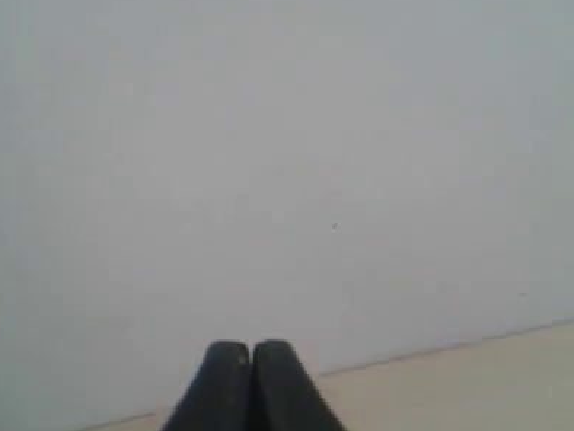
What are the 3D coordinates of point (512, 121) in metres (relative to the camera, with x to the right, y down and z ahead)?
(0.129, -0.054, 0.421)

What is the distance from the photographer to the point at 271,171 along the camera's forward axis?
18.48 inches

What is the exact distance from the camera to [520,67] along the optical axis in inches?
15.65

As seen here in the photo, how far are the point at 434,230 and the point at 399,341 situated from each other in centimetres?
12.9

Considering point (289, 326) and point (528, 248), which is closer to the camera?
point (528, 248)

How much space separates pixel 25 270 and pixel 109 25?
235mm

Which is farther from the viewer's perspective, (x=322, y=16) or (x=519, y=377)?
(x=519, y=377)

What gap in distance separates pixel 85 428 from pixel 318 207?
39.1cm

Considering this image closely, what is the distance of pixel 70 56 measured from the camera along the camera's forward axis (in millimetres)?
422

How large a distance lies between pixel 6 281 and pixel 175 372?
0.546ft

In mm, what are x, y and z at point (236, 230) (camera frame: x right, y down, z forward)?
(-36, 11, 509)

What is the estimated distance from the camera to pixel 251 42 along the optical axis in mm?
408

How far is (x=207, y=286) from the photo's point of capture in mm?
553

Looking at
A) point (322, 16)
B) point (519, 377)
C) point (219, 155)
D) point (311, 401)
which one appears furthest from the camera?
point (519, 377)

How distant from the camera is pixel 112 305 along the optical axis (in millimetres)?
577

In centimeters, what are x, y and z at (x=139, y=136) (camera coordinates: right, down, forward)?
(-9.6, -5.1, 45.8)

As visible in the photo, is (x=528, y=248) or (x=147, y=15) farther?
(x=528, y=248)

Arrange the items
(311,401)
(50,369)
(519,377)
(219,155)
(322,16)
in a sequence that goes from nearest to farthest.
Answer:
(311,401)
(322,16)
(219,155)
(519,377)
(50,369)

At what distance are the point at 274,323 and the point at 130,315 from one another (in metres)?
0.12

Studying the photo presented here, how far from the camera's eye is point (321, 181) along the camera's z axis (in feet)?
1.54

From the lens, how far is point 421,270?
1.711 feet

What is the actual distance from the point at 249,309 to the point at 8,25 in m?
0.28

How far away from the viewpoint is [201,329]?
1.938 feet
